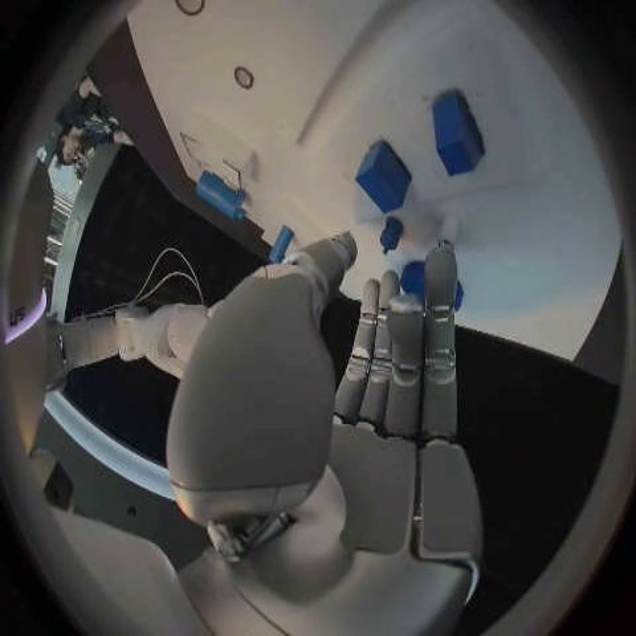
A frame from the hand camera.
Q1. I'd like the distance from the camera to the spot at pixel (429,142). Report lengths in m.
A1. From the lens, the spot at pixel (429,142) is about 0.049 m away.

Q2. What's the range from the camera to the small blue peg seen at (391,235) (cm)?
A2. The camera sees the small blue peg seen at (391,235) at a depth of 10.9 cm.

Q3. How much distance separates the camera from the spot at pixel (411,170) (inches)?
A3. The distance between the lens and the spot at pixel (411,170) is 2.6 in.

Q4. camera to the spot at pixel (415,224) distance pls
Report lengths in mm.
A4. The depth of the spot at pixel (415,224) is 96 mm.

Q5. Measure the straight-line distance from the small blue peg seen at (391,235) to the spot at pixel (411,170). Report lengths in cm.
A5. The actual distance between the small blue peg seen at (391,235) and the spot at pixel (411,170) is close to 4.4 cm.

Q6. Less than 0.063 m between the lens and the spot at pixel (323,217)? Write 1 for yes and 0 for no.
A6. 0

